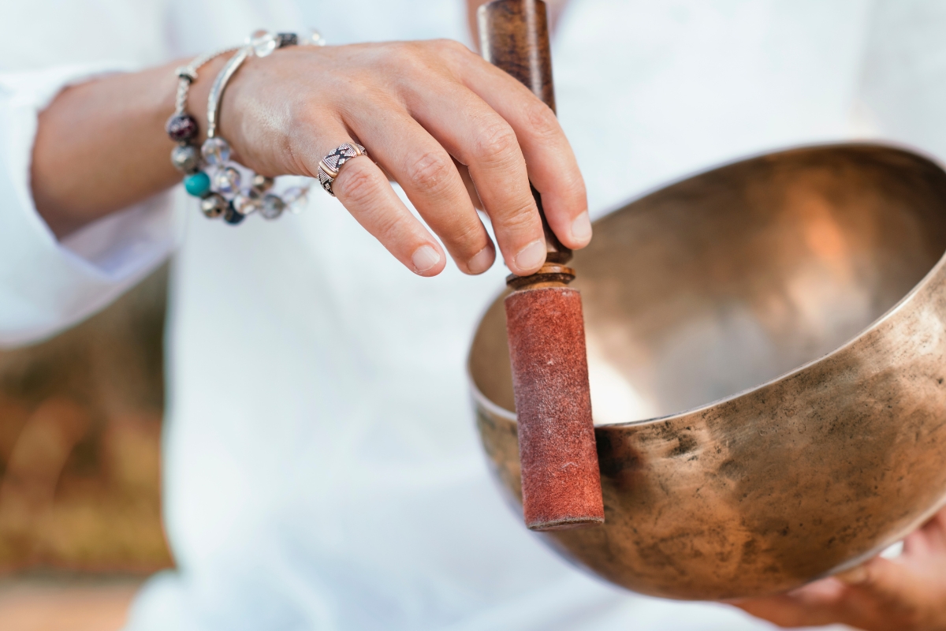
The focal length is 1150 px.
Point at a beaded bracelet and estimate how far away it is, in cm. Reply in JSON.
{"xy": [217, 148], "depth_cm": 40.3}
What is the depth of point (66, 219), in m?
0.494
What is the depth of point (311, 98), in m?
0.353
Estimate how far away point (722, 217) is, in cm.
51.7
